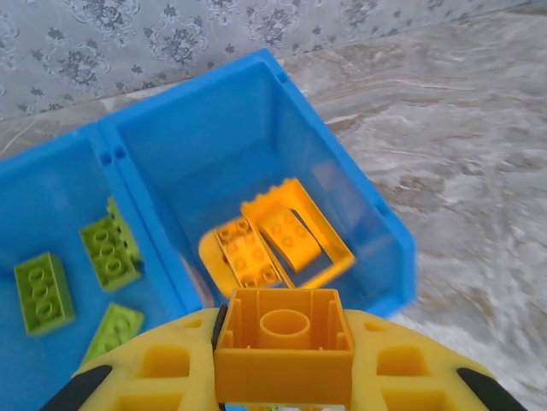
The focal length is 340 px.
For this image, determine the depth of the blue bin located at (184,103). Roughly 276 mm.
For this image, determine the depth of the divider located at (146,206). Roughly 230 mm.
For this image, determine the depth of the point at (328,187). Roughly 287 mm.
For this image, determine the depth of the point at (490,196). Roughly 363 mm.
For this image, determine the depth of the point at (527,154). Roughly 384 mm.
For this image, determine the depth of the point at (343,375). Roughly 59 mm.
